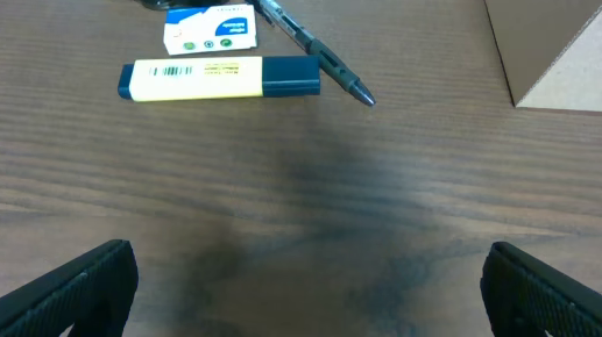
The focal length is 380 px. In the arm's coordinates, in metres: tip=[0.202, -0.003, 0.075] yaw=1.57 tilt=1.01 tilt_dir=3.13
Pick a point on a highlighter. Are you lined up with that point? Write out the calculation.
Highlighter: pixel (185, 79)
Spot straight below the gripper: (298, 306)
Gap right in the image: about -0.067 m
Gap up in the image: about 0.115 m
Image right, in the arm's axes = (cos(yaw), sin(yaw)) = (cos(1.57), sin(1.57)) = (0.001, 1.000)
Image up, in the arm's axes = (-sin(yaw), cos(yaw)) = (-1.000, 0.001)
Move = gap right * image right + gap up * image up = -0.067 * (0.001, 1.000) + 0.115 * (-1.000, 0.001) = (-0.115, -0.067) m
Goal = tip + move = (0.202, -0.003) + (-0.115, -0.067) = (0.087, -0.070) m
Length of the move = sqrt((-0.115)^2 + (-0.067)^2) = 0.133 m
Lined up (within 0.02 m)? 0.133 >= 0.02, so no
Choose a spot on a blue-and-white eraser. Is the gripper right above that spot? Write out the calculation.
Blue-and-white eraser: pixel (204, 29)
Spot straight below the gripper: (298, 306)
Gap right in the image: about -0.062 m
Gap up in the image: about 0.153 m
Image right, in the arm's axes = (cos(yaw), sin(yaw)) = (cos(1.57), sin(1.57)) = (0.001, 1.000)
Image up, in the arm's axes = (-sin(yaw), cos(yaw)) = (-1.000, 0.001)
Move = gap right * image right + gap up * image up = -0.062 * (0.001, 1.000) + 0.153 * (-1.000, 0.001) = (-0.153, -0.062) m
Goal = tip + move = (0.202, -0.003) + (-0.153, -0.062) = (0.049, -0.065) m
Length of the move = sqrt((-0.153)^2 + (-0.062)^2) = 0.165 m
Lined up (within 0.02 m)? 0.165 >= 0.02, so no
